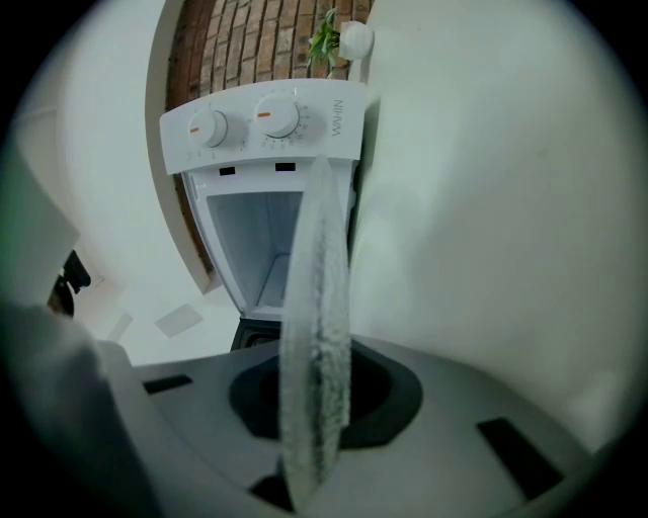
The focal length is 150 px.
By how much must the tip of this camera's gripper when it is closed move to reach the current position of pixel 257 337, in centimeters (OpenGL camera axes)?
(-16.1, -13.5, -21.2)

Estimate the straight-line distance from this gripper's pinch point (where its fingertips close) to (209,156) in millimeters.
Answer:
210

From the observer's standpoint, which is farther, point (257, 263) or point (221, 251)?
point (257, 263)

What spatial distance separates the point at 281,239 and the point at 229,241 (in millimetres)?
278

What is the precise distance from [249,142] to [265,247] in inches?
13.71

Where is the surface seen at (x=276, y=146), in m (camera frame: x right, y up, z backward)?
(-0.051, 0.112, -0.127)

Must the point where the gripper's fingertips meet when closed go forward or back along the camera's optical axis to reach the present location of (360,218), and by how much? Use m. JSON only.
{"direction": "forward", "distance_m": 0.079}

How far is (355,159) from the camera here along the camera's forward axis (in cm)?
13.8

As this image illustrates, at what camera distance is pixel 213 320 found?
0.650 metres

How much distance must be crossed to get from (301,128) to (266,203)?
34.6 centimetres

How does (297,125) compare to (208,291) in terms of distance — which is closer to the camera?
(297,125)

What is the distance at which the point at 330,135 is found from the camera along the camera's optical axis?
0.403 ft

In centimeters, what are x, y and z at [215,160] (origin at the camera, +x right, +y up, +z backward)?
(-12.6, 10.9, -12.9)

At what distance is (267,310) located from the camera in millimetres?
353

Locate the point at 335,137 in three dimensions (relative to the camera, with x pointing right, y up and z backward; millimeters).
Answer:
(7, 117, -124)

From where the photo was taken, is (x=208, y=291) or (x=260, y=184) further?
(x=208, y=291)

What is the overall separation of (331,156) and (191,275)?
80.3 centimetres

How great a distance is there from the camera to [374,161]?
0.452ft

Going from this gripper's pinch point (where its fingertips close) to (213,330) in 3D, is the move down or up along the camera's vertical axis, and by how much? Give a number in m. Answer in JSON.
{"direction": "down", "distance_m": 0.307}

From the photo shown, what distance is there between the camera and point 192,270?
0.582 meters

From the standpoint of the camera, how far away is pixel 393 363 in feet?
0.199

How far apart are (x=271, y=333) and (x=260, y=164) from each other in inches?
13.38

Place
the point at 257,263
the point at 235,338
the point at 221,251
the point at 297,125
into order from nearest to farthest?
the point at 297,125
the point at 221,251
the point at 235,338
the point at 257,263

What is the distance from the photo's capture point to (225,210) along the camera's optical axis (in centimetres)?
22.7

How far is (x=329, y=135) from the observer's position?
0.403 feet

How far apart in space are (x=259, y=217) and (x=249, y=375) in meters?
0.402

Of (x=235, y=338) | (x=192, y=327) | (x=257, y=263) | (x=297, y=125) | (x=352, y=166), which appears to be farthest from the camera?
(x=192, y=327)
